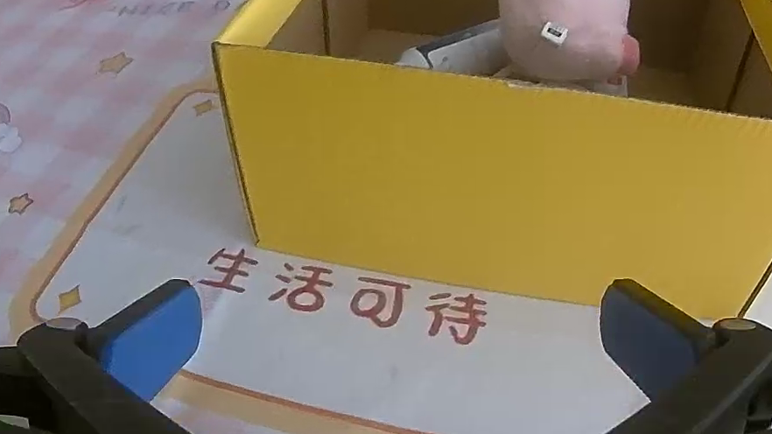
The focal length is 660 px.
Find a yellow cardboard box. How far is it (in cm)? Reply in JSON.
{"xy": [525, 186], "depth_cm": 24.8}
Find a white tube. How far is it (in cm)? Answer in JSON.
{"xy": [450, 52], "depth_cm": 39.0}
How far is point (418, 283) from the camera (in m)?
0.301
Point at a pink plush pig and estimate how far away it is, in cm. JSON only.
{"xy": [564, 9], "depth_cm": 30.9}
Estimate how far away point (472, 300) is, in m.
0.295
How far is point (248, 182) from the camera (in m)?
0.287
